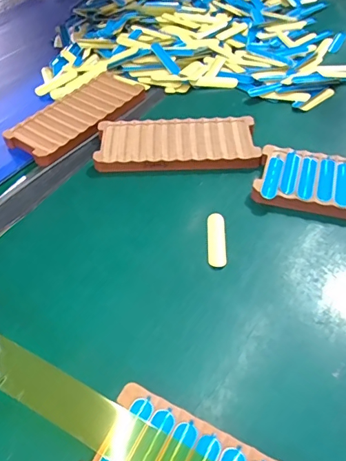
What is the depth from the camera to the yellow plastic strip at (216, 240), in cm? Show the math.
Edges: (214, 212), (218, 268)
Real size across the line of sight ≈ 5.1 cm
Size in the image = √((218 − 214)² + (268 − 212)²) = 56 px
Focal length ≈ 430 px
Depth = focal length × real size ÷ size in the image = 430 × 5.1 ÷ 56 = 39.2 cm
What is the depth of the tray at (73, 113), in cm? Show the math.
Edges: (23, 151), (136, 83)
Real size across the line of sight ≈ 16.1 cm
Size in the image = √((136 − 23)² + (151 − 83)²) = 132 px
Depth = focal length × real size ÷ size in the image = 430 × 16.1 ÷ 132 = 52.4 cm
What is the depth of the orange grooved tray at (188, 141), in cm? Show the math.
Edges: (92, 155), (262, 149)
Real size across the line of sight ≈ 18.8 cm
Size in the image = √((262 − 92)² + (155 − 149)²) = 170 px
Depth = focal length × real size ÷ size in the image = 430 × 18.8 ÷ 170 = 47.6 cm
